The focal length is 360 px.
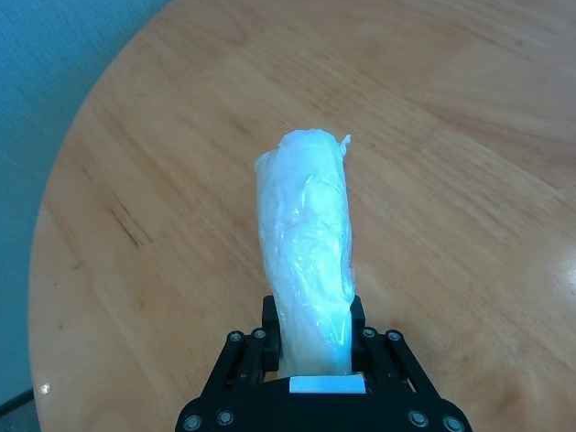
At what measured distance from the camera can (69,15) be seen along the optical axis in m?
0.335

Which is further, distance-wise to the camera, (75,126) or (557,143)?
(75,126)

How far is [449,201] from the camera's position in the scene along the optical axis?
0.203 m

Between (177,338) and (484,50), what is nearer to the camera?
(177,338)

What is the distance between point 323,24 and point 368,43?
0.044 meters

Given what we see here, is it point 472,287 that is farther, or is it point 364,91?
point 364,91

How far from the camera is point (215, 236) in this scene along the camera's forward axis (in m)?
0.216

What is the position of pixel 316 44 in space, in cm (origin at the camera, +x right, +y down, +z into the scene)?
(2.2, -13.3, 27.9)

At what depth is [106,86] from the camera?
29.8 cm

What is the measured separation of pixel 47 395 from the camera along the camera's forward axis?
188mm

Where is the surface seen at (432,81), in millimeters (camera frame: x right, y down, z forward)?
(98, -91, 244)

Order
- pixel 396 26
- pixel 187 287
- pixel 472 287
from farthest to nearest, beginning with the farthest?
pixel 396 26, pixel 187 287, pixel 472 287

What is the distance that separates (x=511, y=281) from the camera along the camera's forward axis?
0.584 feet

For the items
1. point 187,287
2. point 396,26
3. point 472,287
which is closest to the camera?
point 472,287

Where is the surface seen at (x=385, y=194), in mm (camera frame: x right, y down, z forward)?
(57, -13, 211)

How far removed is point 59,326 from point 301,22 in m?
0.280

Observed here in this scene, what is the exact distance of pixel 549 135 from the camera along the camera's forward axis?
211 mm

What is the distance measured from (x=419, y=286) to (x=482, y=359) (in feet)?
0.138

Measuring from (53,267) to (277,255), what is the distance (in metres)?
0.159

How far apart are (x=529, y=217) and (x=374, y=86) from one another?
0.128 metres

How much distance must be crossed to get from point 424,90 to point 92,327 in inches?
10.02

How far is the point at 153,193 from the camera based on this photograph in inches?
9.40

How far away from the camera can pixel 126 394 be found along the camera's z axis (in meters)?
0.182
